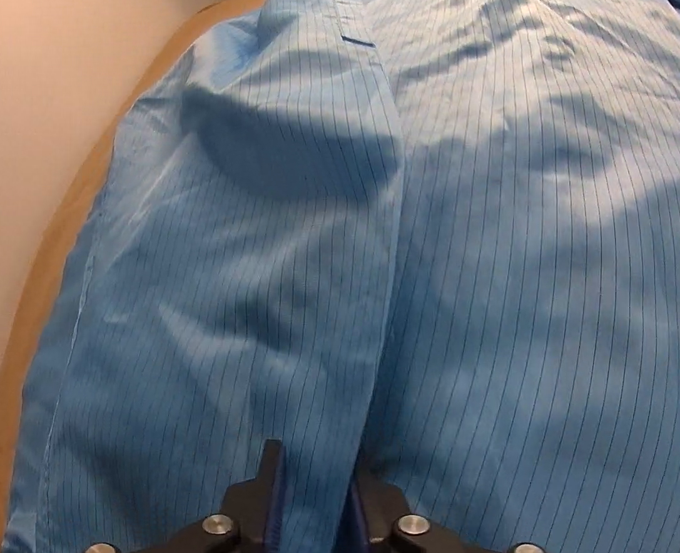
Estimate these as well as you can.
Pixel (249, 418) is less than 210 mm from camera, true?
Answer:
Yes.
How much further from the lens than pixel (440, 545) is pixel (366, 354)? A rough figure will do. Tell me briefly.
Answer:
52 mm.
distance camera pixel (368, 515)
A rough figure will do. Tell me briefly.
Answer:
77 mm.
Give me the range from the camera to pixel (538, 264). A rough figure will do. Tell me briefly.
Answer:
Pixel (538, 264) sits about 116 mm away.
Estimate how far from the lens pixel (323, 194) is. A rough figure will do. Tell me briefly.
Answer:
About 154 mm.
